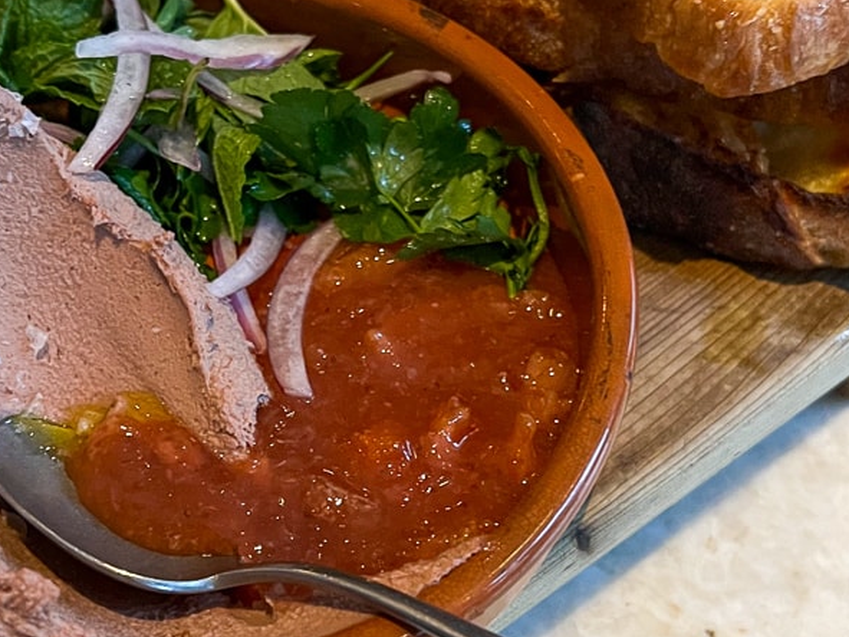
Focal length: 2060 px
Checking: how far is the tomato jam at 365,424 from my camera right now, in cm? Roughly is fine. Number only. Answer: 31
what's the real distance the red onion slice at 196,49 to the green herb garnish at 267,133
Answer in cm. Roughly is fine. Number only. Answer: 2
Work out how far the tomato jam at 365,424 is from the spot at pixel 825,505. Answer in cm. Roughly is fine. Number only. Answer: 9
